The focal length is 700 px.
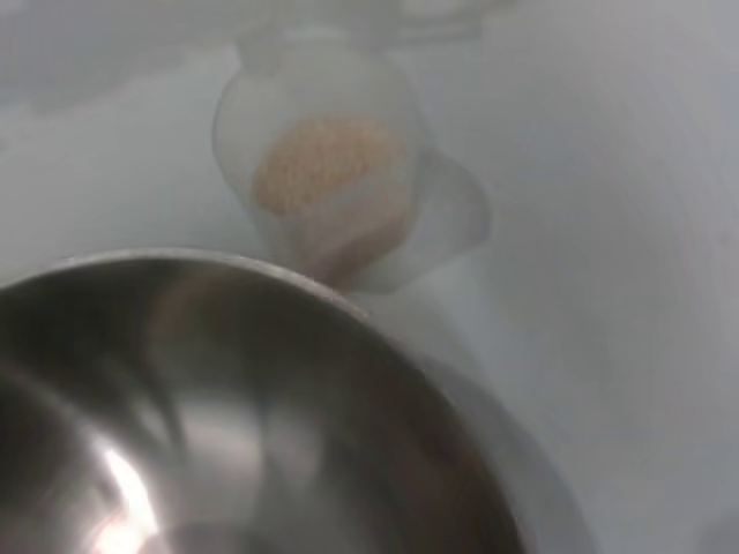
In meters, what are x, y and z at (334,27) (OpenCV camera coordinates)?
(-0.021, -0.124, 0.345)

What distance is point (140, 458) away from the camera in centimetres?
26.3

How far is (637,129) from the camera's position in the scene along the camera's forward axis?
0.32 meters

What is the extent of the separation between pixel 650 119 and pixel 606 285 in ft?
0.28

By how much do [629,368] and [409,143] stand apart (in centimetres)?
13.4

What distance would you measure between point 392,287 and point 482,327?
0.04 metres

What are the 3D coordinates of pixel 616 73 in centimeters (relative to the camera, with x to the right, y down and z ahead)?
(11.1, -9.6, 32.8)

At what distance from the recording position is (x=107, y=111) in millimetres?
332

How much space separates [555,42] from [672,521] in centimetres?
21.8

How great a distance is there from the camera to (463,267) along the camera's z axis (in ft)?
0.97

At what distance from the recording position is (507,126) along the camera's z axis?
0.32 m

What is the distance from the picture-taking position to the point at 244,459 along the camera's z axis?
0.862ft

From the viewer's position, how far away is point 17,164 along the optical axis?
32.3cm

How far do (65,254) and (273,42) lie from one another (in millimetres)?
140

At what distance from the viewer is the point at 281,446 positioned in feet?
0.86

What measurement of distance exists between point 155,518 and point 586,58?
0.27 meters

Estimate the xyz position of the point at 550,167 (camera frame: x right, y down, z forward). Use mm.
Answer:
(77, -49, 311)

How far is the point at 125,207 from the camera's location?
0.31 metres
